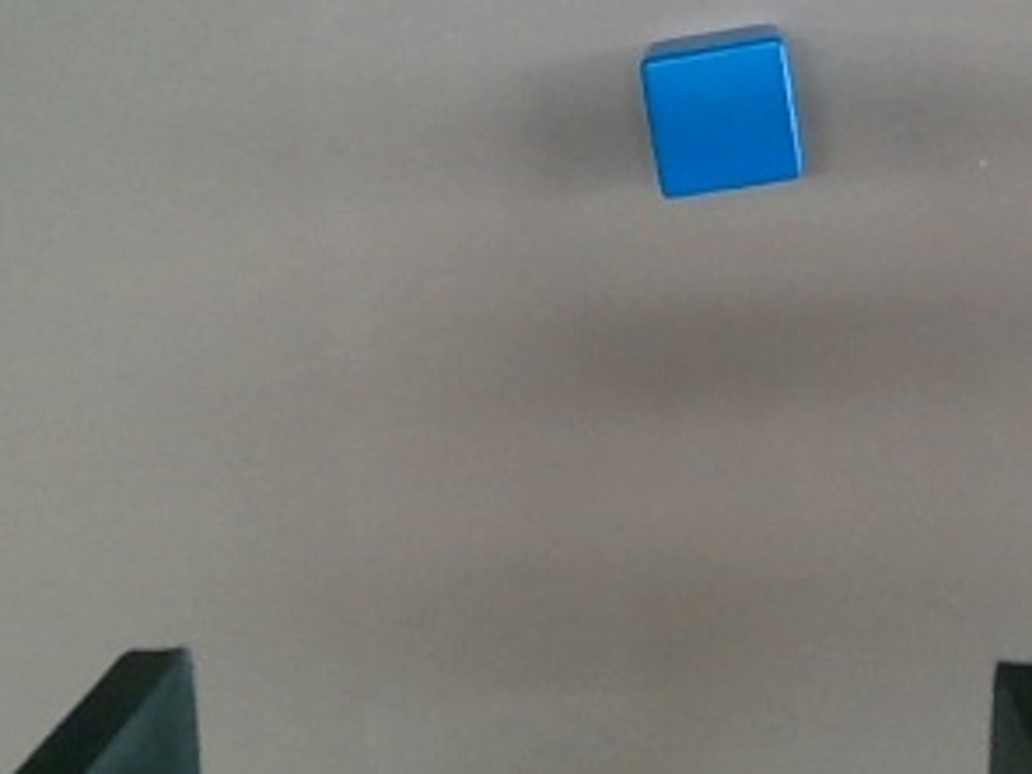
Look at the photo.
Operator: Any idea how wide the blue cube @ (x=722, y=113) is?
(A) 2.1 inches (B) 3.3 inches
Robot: A
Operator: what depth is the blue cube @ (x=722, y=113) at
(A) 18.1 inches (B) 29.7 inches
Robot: A
